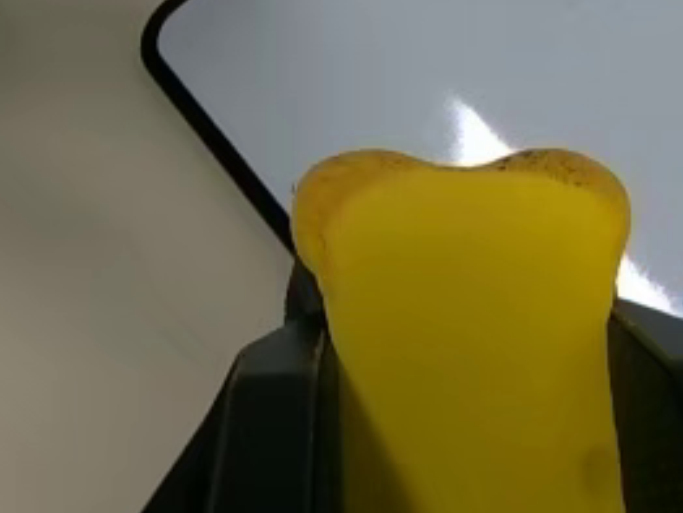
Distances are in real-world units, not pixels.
Measured point to point, point (43, 58) and point (478, 82) are 4.4 inches apart.
Measured point to point, point (613, 196) and point (191, 292) are 5.4 inches apart.
Measured point to point, point (275, 477) and point (666, 425) are 1.2 inches apart.
